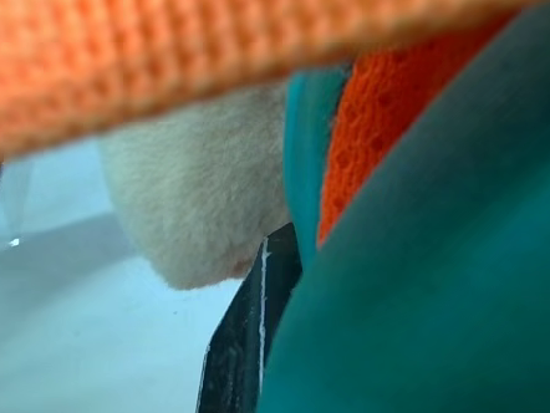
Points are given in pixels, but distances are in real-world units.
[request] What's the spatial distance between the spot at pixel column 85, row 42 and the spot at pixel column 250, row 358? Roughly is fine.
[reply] 4 cm
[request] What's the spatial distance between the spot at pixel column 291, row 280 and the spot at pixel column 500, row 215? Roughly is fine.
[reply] 3 cm
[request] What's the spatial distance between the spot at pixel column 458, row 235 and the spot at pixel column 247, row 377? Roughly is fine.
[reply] 3 cm
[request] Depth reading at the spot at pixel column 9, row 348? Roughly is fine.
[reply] 30 cm
